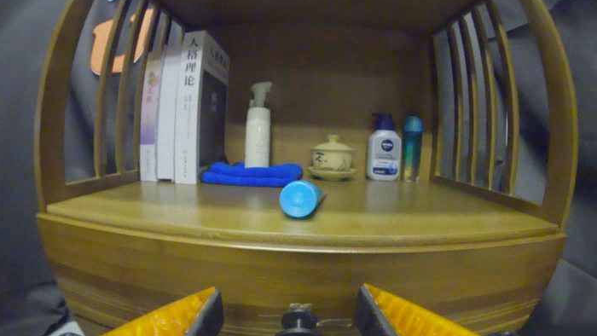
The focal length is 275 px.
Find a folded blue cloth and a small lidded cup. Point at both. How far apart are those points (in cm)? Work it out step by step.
Folded blue cloth: pixel (252, 173), depth ≈ 38.7 cm
Small lidded cup: pixel (333, 156), depth ≈ 44.3 cm
Difference across the image ≈ 12.8 cm
Depth difference = 44.3 − 38.7 = 5.6 cm
Straight-line distance = √(difference across the image² + depth difference²) = √(12.8² + 5.6²) = 14.0 cm
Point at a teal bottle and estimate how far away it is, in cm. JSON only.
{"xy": [412, 146], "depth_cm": 49.1}
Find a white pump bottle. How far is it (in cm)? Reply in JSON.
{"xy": [256, 130], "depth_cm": 47.1}
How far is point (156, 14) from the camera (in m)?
0.337
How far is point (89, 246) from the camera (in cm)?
18.6
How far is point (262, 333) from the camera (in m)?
0.188
